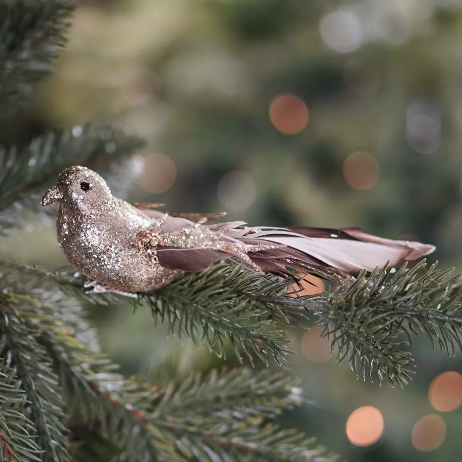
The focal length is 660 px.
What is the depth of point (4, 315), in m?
0.319
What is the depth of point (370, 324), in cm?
27.7
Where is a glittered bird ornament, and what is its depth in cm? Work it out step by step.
Location: (197, 241)
Edges: (58, 227), (430, 252)
Size in pixels = sqrt((430 - 58)**2 + (252 - 227)**2) = 373 px
Real size ~ 17.0 cm
Distance = focal length * real size / size in pixels = 660 * 17.0 / 373 = 30.1 cm
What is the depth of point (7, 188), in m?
0.371
